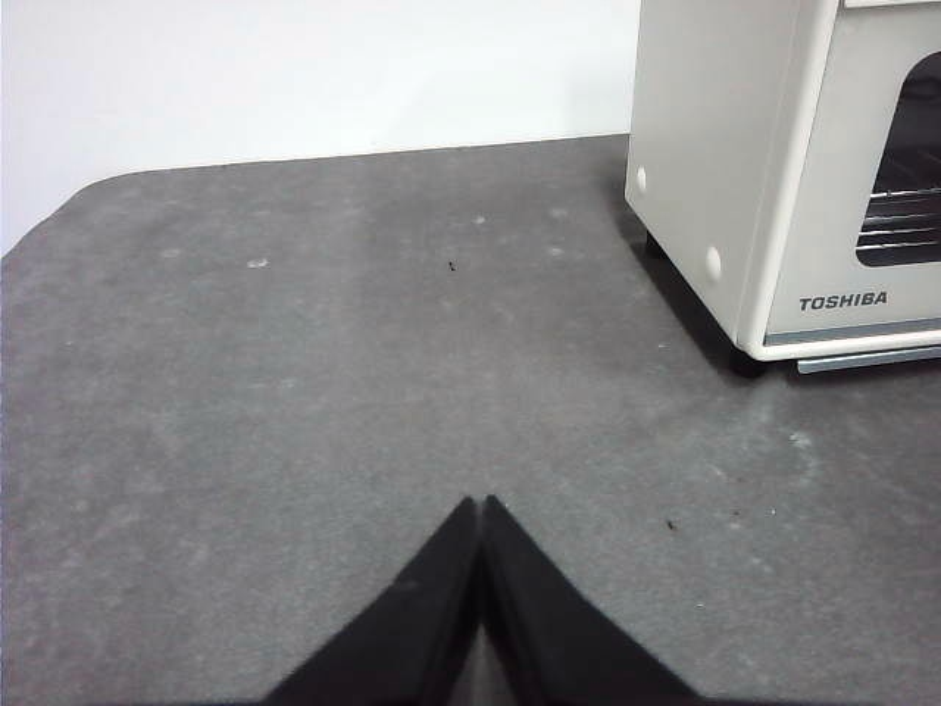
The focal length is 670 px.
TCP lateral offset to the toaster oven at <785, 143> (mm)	118 right
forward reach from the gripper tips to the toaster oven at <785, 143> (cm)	17
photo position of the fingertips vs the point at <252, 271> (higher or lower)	lower
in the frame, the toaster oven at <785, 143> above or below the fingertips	above
